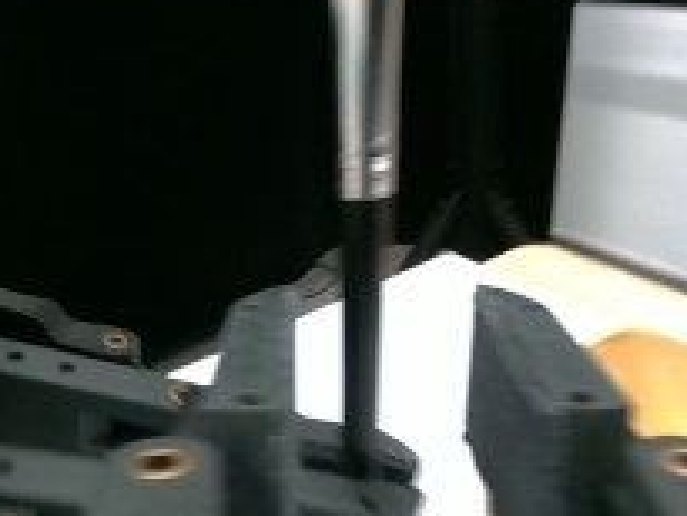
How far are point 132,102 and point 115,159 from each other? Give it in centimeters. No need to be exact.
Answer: roughly 8 cm
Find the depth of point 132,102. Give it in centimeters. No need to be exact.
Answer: The camera is 103 cm from point 132,102.
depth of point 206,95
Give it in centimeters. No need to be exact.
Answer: It's about 111 cm away.
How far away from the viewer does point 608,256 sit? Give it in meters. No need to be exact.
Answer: Its depth is about 1.65 m.
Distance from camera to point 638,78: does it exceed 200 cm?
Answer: no
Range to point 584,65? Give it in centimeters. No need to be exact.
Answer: Looks like 156 cm.
